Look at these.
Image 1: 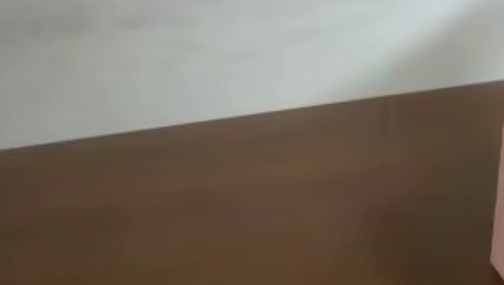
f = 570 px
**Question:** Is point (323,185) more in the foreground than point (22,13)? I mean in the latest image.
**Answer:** Yes.

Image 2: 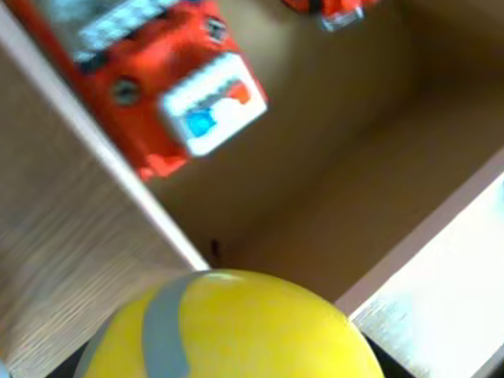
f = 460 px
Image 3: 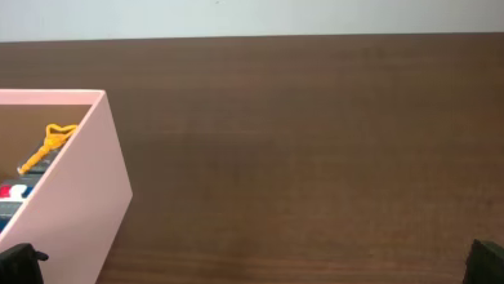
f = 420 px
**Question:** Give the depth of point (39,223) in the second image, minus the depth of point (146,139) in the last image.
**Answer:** -0.20 m.

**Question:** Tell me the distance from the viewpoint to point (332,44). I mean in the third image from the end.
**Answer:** 0.61 m.

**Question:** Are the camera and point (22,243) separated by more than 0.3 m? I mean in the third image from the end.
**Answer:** Yes.

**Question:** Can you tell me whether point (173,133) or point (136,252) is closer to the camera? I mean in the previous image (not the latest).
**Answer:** Point (173,133).

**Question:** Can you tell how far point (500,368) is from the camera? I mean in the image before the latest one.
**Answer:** 0.39 m.

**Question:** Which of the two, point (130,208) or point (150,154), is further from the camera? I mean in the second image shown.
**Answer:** Point (130,208).

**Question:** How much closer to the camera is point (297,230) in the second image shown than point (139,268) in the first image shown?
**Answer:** 0.17 m.

